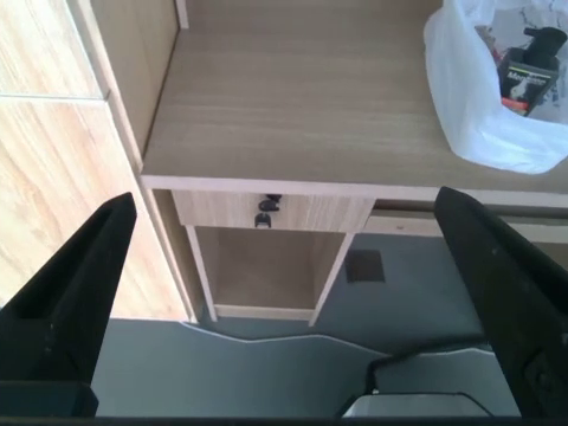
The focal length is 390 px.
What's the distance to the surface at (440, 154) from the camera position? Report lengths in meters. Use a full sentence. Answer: From where the picture was taken, the surface at (440, 154) is about 0.56 m away.
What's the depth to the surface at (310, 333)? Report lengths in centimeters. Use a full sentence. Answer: The distance from the camera to the surface at (310, 333) is 114 cm.
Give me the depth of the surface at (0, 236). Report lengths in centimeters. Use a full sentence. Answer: The range from the camera to the surface at (0, 236) is 65 cm.
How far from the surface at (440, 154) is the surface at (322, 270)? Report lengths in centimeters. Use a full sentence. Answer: Going straight from the surface at (322, 270) to the surface at (440, 154) covers 45 cm.
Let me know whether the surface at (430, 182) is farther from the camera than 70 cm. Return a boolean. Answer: false
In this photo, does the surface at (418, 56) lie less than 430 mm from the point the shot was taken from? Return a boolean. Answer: false
